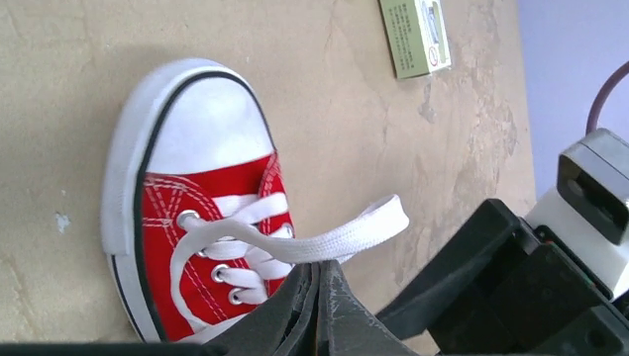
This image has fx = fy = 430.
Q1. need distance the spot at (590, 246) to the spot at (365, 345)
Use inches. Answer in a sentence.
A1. From the spot at (590, 246) to the spot at (365, 345) it is 6.9in.

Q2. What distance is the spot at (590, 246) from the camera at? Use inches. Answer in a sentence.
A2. Along the camera's viewing axis, the spot at (590, 246) is 7.8in out.

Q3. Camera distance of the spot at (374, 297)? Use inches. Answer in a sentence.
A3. The camera depth at the spot at (374, 297) is 13.9in.

